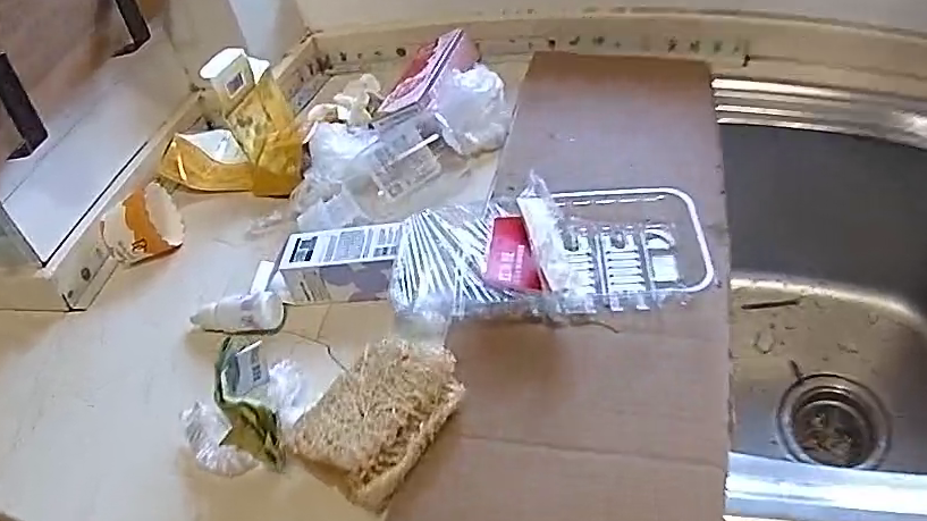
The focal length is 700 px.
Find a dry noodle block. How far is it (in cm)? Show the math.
Position in the image: (379, 418)
Opposite edges: (336, 378), (428, 448)
Apparent size = sqrt((428 - 336)^2 + (448 - 378)^2) = 116 px
Actual size: about 6.2 cm
Depth = focal length * actual size / apparent size = 700 * 6.2 / 116 = 37.4 cm
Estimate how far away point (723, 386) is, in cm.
33.3
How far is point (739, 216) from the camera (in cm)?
57.0
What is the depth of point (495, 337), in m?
0.395
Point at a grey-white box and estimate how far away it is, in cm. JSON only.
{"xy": [345, 265], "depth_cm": 43.4}
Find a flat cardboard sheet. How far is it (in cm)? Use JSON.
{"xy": [561, 446], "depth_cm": 33.8}
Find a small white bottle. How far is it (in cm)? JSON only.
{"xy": [249, 310], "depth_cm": 44.2}
